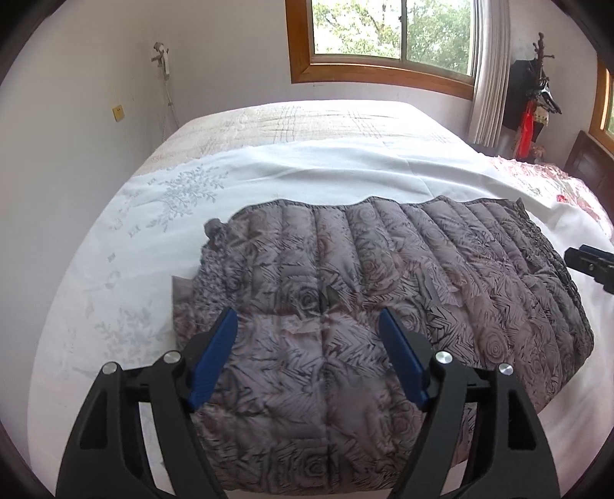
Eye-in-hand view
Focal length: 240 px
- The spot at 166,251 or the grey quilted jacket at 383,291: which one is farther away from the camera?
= spot at 166,251
